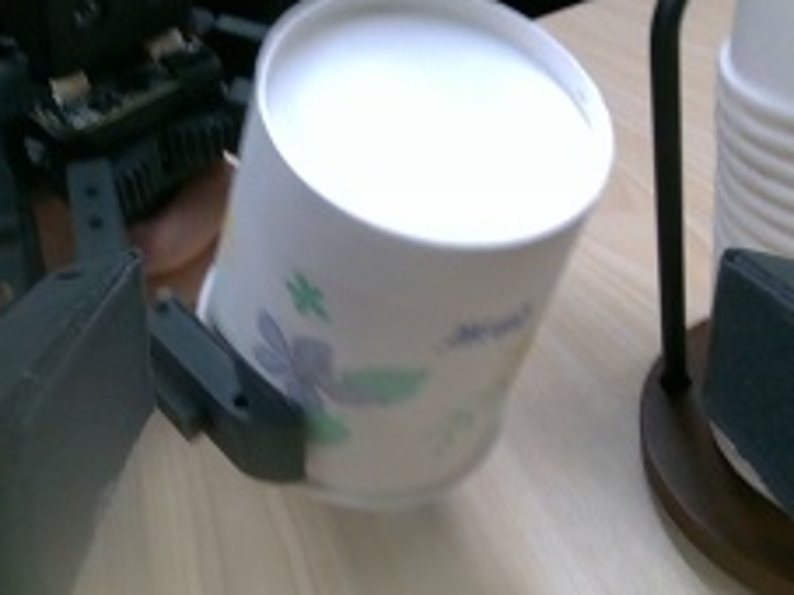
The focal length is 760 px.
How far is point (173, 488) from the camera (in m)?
0.242
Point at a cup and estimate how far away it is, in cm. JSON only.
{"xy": [414, 229], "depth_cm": 10.3}
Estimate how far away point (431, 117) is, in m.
0.115
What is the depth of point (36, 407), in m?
0.065
